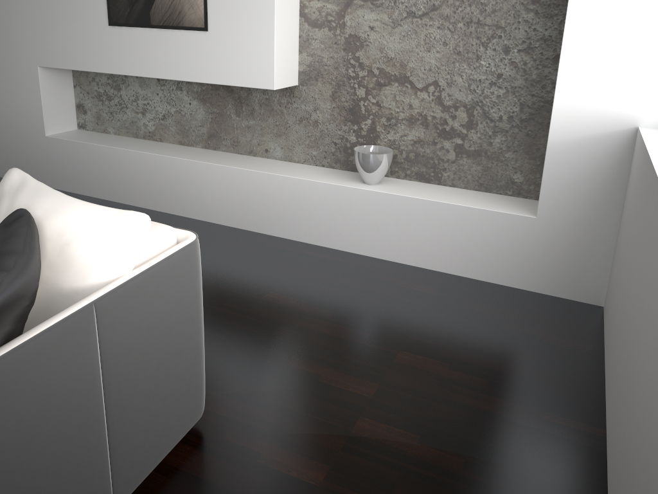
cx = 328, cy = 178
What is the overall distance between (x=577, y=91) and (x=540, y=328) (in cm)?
106

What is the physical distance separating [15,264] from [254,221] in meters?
2.27

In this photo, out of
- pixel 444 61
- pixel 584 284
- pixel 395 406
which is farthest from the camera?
pixel 444 61

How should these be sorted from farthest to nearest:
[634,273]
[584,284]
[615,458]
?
[584,284]
[634,273]
[615,458]

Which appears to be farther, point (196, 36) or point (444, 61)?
point (196, 36)

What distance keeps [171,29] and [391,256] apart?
184cm

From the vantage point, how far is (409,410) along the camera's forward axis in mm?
1945

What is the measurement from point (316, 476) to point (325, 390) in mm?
393

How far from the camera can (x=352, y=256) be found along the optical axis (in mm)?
3148

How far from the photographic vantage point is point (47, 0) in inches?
145

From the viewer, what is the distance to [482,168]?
10.0ft

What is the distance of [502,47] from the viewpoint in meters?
2.86

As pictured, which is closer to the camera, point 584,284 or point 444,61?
point 584,284

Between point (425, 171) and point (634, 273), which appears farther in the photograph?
point (425, 171)

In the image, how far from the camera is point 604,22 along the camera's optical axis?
2.40m

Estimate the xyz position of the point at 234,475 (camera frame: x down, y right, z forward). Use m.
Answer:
(0.86, -0.27, 1.65)

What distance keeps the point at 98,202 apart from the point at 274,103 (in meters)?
1.43

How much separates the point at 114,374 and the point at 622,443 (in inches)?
52.8

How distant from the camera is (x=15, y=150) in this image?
4.18 m

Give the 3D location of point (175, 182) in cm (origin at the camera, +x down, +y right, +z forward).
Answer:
(3, -98, 361)

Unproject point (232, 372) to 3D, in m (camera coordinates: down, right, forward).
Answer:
(0.72, -0.36, 2.11)

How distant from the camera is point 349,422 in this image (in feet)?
6.15

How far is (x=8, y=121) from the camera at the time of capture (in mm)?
4133
